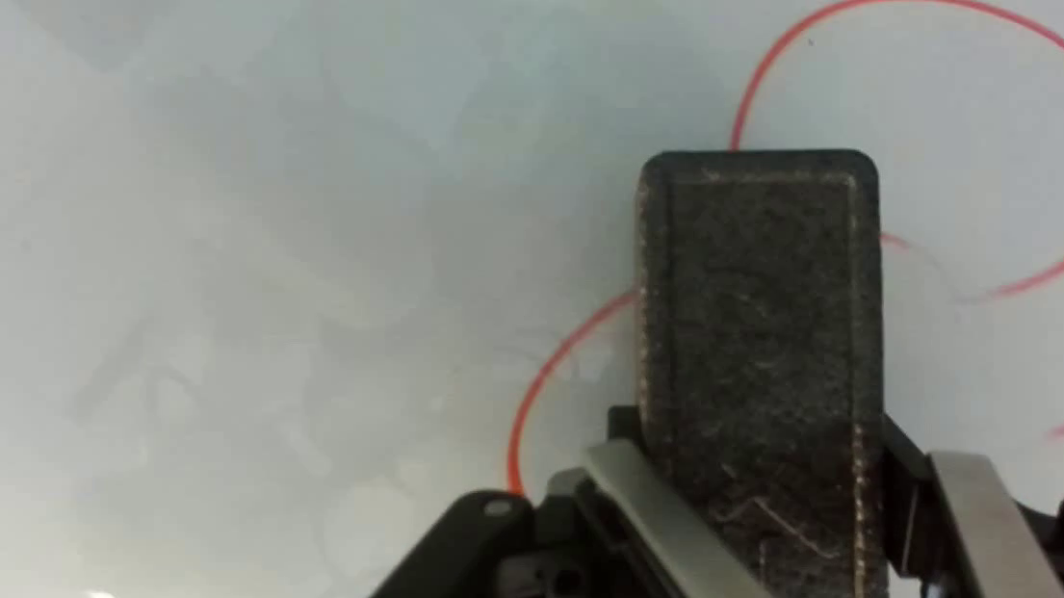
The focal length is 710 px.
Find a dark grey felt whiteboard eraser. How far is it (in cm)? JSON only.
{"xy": [759, 251], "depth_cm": 13.9}
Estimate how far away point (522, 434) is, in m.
0.186
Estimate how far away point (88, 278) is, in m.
0.183
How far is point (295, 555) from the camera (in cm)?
18.0
